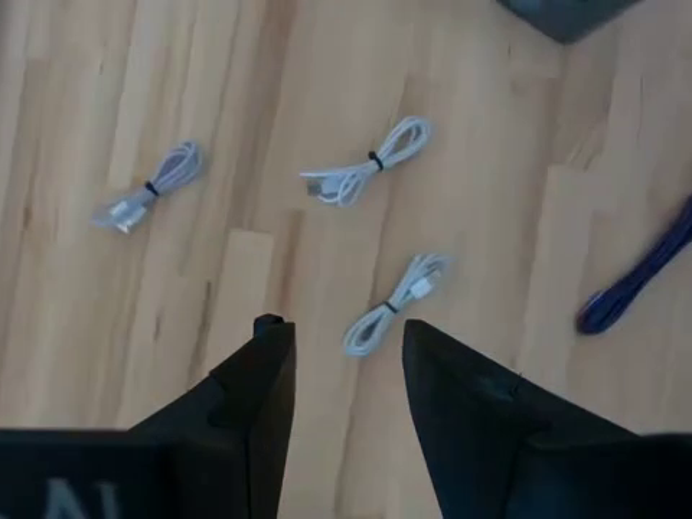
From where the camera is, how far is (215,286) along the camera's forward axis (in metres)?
0.418

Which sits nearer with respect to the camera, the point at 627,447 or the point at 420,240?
the point at 627,447

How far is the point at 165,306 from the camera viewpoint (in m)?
0.415

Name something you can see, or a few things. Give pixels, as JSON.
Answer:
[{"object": "mid-table cable", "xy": [397, 304]}]

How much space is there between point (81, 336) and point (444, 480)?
1.376 feet

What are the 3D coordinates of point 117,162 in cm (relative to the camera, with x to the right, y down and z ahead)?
(-21.1, -9.0, 41.6)

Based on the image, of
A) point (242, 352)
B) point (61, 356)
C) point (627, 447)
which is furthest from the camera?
point (61, 356)

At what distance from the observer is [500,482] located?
0.215 feet

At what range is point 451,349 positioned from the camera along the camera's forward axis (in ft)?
0.290

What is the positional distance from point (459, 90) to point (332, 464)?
36.2cm

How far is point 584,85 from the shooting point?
44.4 cm

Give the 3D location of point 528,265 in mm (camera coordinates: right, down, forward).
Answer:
(165, 6, 436)

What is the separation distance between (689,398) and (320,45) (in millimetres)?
468

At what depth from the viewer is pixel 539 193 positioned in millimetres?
439

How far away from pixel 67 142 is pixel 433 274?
356 mm

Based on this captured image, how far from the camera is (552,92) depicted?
442 mm

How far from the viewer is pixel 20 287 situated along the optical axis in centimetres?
40.8
